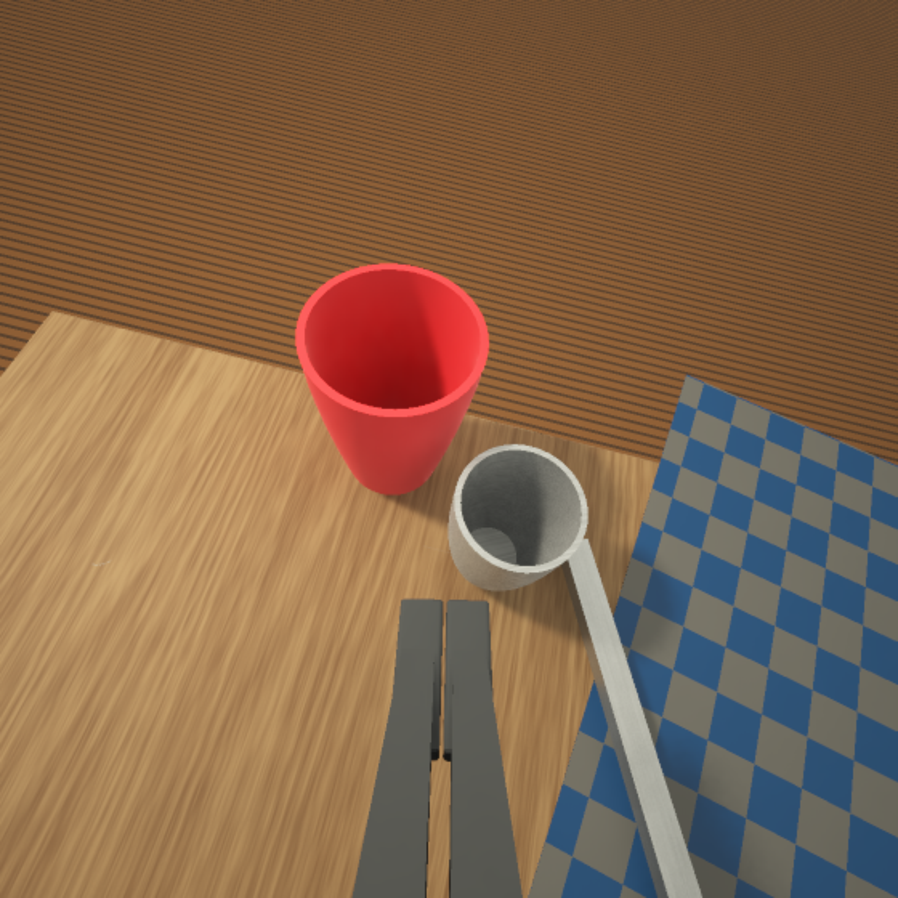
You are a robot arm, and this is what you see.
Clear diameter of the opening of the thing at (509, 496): 48 mm
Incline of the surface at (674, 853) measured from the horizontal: 0 degrees
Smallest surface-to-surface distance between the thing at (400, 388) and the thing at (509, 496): 16 mm
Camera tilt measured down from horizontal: 63 degrees
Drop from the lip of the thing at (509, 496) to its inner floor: 74 mm
